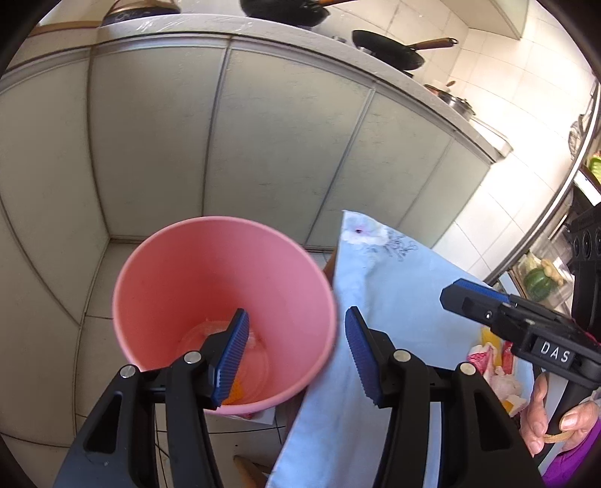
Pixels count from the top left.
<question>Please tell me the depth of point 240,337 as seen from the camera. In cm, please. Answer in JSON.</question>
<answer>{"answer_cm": 9.9}</answer>
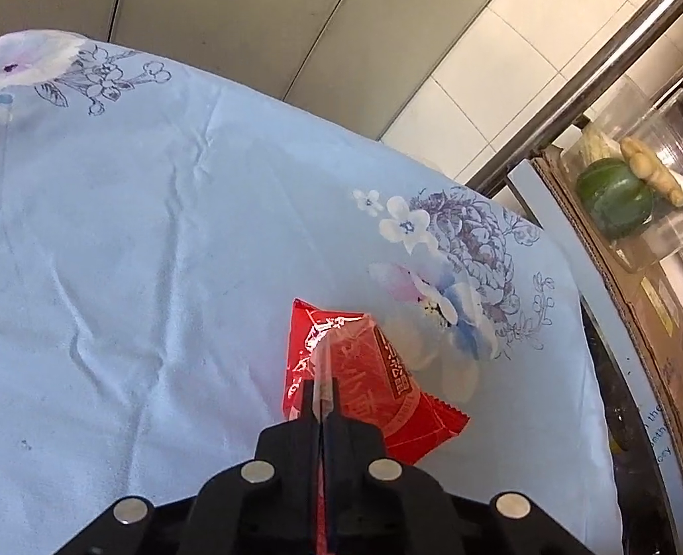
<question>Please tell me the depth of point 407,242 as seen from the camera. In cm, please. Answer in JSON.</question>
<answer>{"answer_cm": 27.3}</answer>
